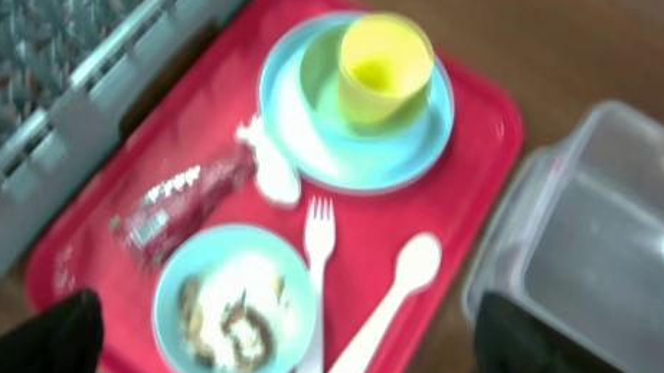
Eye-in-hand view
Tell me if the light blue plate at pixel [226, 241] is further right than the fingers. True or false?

false

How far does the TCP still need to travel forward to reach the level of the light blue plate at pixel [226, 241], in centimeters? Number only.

23.6

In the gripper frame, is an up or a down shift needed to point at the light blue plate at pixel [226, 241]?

down

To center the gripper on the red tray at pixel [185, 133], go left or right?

left

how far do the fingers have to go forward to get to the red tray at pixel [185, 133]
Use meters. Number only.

0.329

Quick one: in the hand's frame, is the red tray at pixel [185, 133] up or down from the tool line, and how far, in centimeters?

down by 10.6

